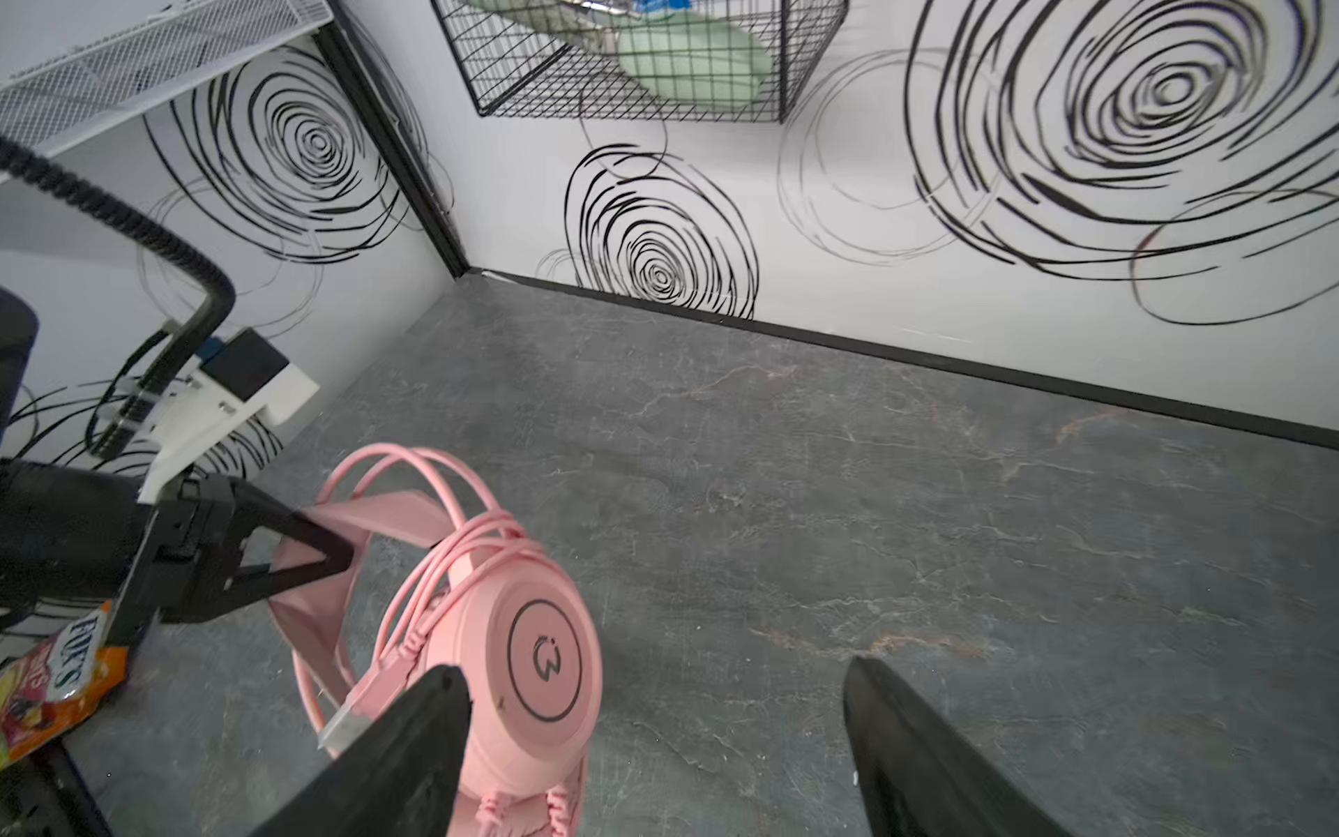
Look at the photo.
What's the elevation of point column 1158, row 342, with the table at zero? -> about 4.1 cm
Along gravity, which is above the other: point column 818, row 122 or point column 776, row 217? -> point column 818, row 122
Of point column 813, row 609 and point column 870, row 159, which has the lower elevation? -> point column 813, row 609
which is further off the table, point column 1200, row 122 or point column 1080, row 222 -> point column 1200, row 122
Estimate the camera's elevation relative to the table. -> about 41.9 cm
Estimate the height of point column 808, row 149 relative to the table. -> about 18.9 cm
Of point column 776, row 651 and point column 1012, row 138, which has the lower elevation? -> point column 776, row 651
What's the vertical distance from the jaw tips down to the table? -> about 31.6 cm
